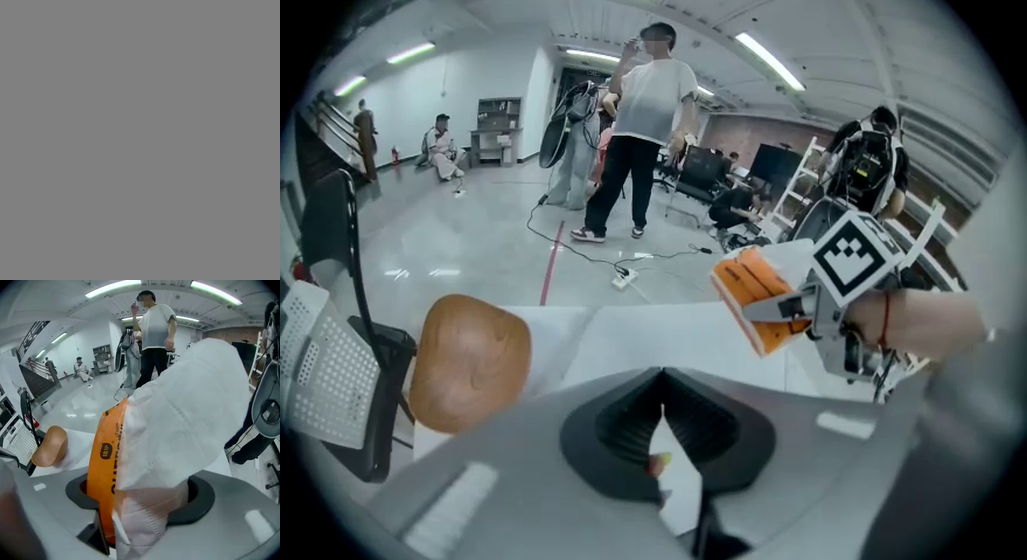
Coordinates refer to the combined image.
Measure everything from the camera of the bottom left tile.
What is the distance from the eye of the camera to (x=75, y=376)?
9.556ft

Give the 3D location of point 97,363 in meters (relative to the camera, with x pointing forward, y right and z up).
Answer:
(3.191, -1.989, 2.673)

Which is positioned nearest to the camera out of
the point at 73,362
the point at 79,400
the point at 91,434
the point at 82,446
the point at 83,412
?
the point at 82,446

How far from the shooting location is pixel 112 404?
140.9 centimetres

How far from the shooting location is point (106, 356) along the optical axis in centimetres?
298.9

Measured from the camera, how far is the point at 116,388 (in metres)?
1.951

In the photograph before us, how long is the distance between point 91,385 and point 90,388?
344 millimetres

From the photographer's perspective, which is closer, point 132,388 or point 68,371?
point 132,388

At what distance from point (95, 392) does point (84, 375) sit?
5.440 feet

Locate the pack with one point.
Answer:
(106, 455)

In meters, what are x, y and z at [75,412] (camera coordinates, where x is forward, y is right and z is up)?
(1.345, -1.246, 0.151)

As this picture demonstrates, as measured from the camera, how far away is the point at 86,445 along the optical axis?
0.362 m

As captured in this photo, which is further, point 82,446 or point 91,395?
point 91,395

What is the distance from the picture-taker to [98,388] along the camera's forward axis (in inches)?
80.59

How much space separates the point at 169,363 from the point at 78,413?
3961 mm

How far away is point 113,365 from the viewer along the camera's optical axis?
3266 mm

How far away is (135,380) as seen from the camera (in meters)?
1.696

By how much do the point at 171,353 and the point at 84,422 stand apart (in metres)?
2.929
